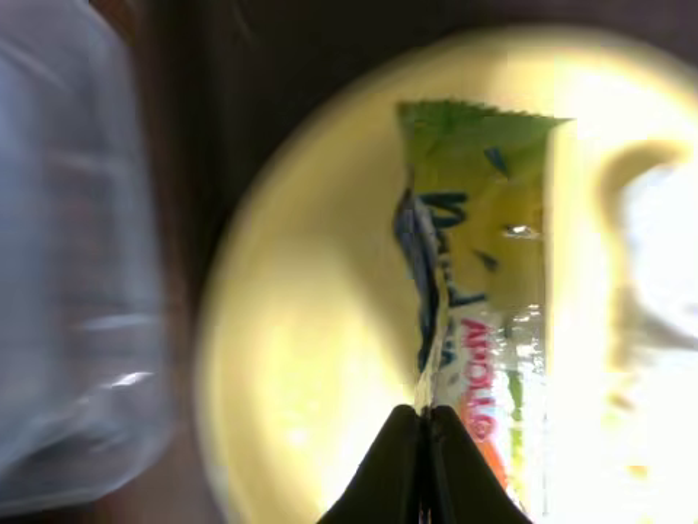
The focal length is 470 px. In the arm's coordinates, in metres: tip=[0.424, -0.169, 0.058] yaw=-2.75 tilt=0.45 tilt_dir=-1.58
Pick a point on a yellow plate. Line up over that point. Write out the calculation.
Yellow plate: at (298, 364)
Spot straight below the gripper: (383, 366)
Offset right in the image ≈ -0.026 m
Offset up in the image ≈ 0.001 m
Image right, in the arm's axes = (cos(yaw), sin(yaw)) = (cos(-2.75), sin(-2.75)) = (-0.924, -0.382)
Image up, in the arm's axes = (-sin(yaw), cos(yaw)) = (0.382, -0.924)
Move = offset right · image right + offset up · image up = -0.026 · (-0.924, -0.382) + 0.001 · (0.382, -0.924) = (0.024, 0.009) m
Target = tip + move = (0.424, -0.169) + (0.024, 0.009) = (0.448, -0.160) m
Distance to move = √(0.024² + 0.009²) = 0.026 m
Lined up before the move (within 0.02 m)? 0.026 ≥ 0.02, so no
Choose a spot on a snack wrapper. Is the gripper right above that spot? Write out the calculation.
Snack wrapper: at (480, 291)
Spot straight below the gripper: (383, 366)
Offset right in the image ≈ 0.029 m
Offset up in the image ≈ 0.023 m
Image right, in the arm's axes = (cos(yaw), sin(yaw)) = (cos(-2.75), sin(-2.75)) = (-0.924, -0.382)
Image up, in the arm's axes = (-sin(yaw), cos(yaw)) = (0.382, -0.924)
Move = offset right · image right + offset up · image up = 0.029 · (-0.924, -0.382) + 0.023 · (0.382, -0.924) = (-0.018, -0.032) m
Target = tip + move = (0.424, -0.169) + (-0.018, -0.032) = (0.406, -0.201) m
Distance to move = √((-0.018)² + (-0.032)²) = 0.037 m
Lined up (within 0.02 m)? 0.037 ≥ 0.02, so no
